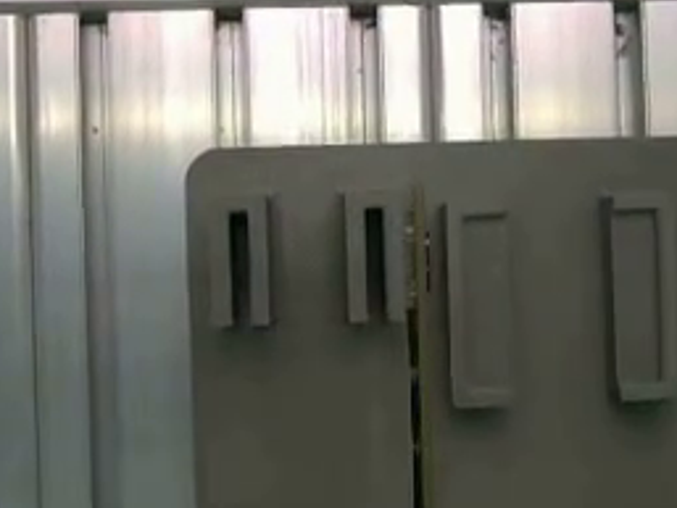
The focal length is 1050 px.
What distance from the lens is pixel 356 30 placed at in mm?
314

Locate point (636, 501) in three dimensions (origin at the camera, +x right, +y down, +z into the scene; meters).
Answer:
(0.086, 0.072, 0.301)

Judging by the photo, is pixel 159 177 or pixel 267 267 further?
pixel 159 177

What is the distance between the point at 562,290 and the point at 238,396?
0.10m

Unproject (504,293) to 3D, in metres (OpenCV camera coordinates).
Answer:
(0.046, 0.011, 0.291)

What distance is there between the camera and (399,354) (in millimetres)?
298

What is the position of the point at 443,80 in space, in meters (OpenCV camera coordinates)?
(0.031, -0.052, 0.308)

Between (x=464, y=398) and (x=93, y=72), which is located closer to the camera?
(x=464, y=398)

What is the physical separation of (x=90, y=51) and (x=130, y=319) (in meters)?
0.08

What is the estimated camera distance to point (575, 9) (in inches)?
12.14

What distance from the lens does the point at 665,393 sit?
0.29 meters

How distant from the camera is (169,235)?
12.08 inches

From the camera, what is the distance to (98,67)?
0.31m

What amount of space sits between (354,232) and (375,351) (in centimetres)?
4.0

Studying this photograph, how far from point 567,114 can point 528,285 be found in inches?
2.09

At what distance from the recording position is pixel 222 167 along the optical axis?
0.30m

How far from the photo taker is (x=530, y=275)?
0.30 metres

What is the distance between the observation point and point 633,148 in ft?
0.98

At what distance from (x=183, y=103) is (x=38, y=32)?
4.7 cm

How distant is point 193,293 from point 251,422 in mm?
40

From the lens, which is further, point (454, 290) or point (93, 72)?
point (93, 72)
